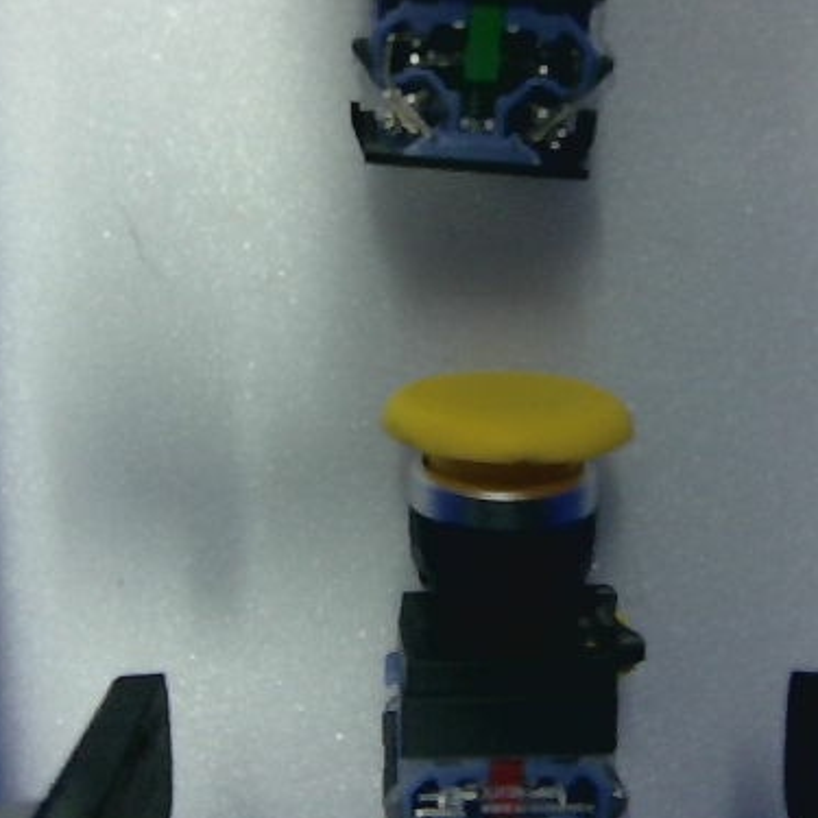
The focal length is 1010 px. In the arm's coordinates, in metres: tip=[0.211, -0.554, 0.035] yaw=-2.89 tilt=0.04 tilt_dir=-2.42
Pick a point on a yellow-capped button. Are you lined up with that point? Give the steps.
Yellow-capped button: pixel (502, 568)
Where the gripper would land: (487, 694)
Offset right in the image ≈ 0.002 m
Offset up in the image ≈ 0.022 m
Image right, in the arm's axes = (cos(yaw), sin(yaw)) = (cos(-2.89), sin(-2.89)) = (-0.969, -0.249)
Image up, in the arm's axes = (-sin(yaw), cos(yaw)) = (0.249, -0.969)
Move = offset right * image right + offset up * image up = 0.002 * (-0.969, -0.249) + 0.022 * (0.249, -0.969) = (0.004, -0.022) m
Goal = tip + move = (0.211, -0.554) + (0.004, -0.022) = (0.215, -0.576) m
Length of the move = sqrt(0.004^2 + (-0.022)^2) = 0.022 m
Lined up (within 0.02 m)? 0.022 >= 0.02, so no
